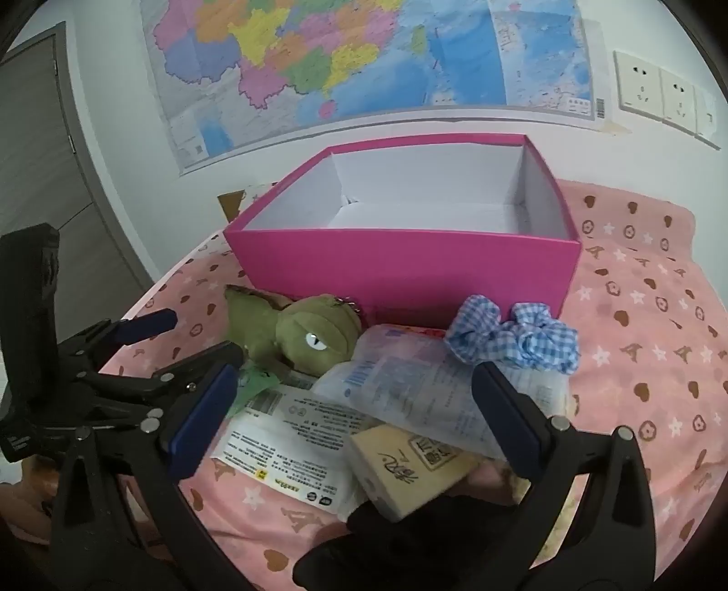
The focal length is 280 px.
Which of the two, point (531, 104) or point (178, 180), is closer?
point (531, 104)

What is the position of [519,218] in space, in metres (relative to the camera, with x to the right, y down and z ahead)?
(0.207, -0.086, 0.299)

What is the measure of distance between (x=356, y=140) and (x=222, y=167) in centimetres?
33.4

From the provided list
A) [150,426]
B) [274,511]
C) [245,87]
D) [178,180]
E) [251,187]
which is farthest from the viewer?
[178,180]

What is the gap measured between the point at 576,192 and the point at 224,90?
62.5cm

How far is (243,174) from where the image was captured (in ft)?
1.702

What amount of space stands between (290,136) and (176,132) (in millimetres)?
394

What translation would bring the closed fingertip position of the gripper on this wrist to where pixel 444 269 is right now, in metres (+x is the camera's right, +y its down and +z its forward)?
(0.050, -0.047, 0.024)

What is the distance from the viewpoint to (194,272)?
391mm

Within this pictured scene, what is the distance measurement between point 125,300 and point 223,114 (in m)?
1.148

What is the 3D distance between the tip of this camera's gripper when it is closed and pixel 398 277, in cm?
6.5

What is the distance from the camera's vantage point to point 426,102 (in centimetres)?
30.1

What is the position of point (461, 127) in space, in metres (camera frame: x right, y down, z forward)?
(0.139, -0.208, 0.303)

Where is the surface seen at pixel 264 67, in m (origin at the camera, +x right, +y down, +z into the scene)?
(-0.153, -0.376, 0.353)

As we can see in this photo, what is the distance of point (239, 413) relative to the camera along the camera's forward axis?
0.174 meters

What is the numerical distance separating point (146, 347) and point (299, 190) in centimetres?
27.5

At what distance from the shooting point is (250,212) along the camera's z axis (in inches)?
10.56

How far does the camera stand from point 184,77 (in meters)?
0.421

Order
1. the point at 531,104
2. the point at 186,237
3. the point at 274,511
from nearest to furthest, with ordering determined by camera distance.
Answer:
the point at 274,511, the point at 531,104, the point at 186,237

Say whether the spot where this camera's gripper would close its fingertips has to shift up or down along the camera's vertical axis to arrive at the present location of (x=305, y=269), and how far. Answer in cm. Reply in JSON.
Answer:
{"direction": "up", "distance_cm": 4.9}

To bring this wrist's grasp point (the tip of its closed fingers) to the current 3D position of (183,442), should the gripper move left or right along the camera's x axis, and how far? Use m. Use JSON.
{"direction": "left", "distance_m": 0.054}

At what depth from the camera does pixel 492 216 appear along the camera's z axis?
1.048 ft

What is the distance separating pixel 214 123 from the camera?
0.470 m

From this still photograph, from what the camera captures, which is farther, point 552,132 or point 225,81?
point 225,81

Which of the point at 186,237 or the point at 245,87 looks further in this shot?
the point at 186,237

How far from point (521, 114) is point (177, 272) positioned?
0.560 meters

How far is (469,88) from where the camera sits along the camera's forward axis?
262 mm
